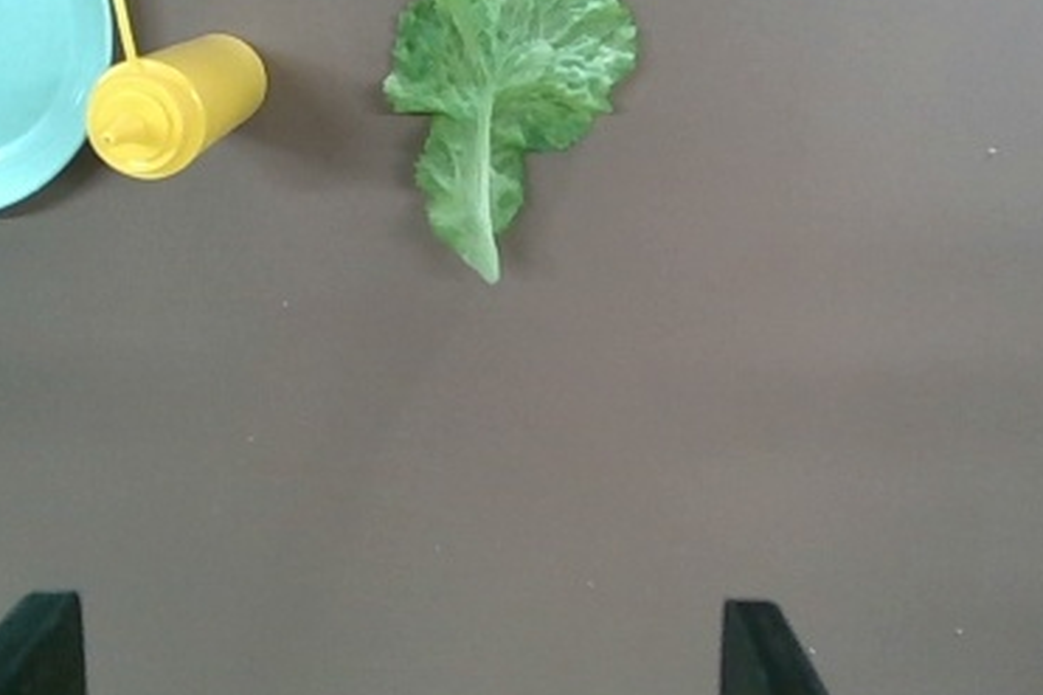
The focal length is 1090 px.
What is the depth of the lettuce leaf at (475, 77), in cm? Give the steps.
True size ≈ 10.9 cm
Opposite edges: (396, 25), (575, 142)
Size in pixels = √((575 - 396)² + (142 - 25)²) = 214 px
Depth = focal length × true size / size in pixels = 1090 × 10.9 / 214 = 55.5 cm
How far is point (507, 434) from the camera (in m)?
0.607
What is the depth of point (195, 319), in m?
0.597
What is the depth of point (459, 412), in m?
0.604
